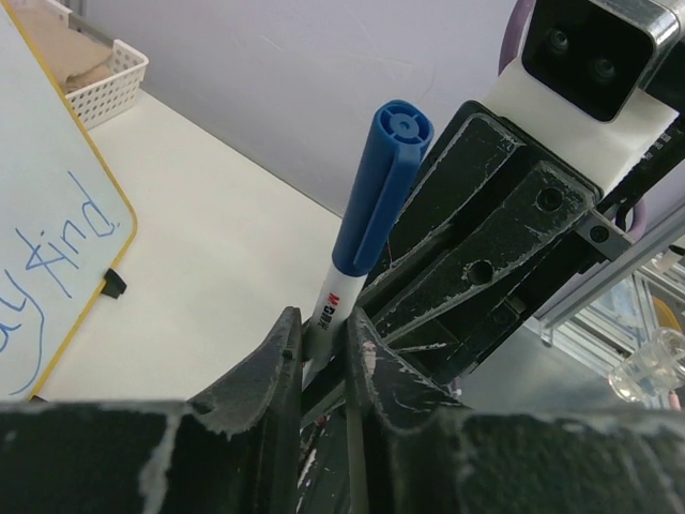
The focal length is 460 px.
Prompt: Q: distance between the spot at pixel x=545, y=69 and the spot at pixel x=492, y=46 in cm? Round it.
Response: 54

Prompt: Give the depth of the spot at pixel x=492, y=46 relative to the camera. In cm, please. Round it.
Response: 63

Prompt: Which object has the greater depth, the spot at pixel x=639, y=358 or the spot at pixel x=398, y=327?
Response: spot at pixel x=639, y=358

